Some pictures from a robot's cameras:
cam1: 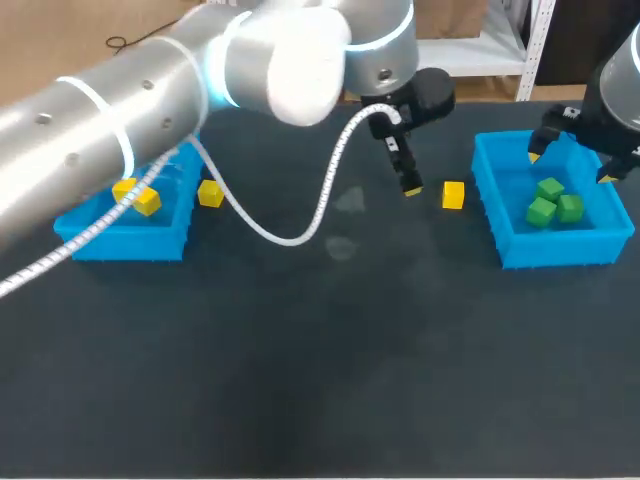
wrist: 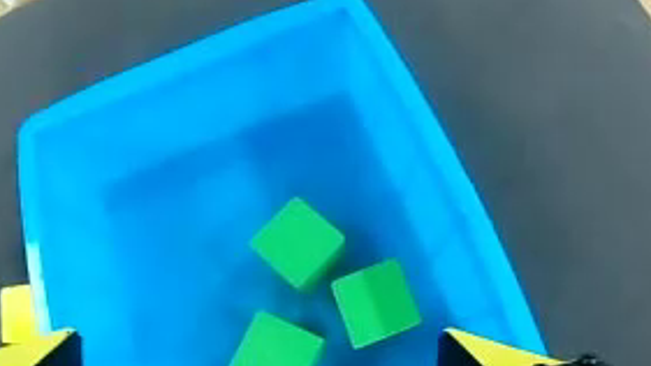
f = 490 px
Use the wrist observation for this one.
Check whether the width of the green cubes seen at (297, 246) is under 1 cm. no
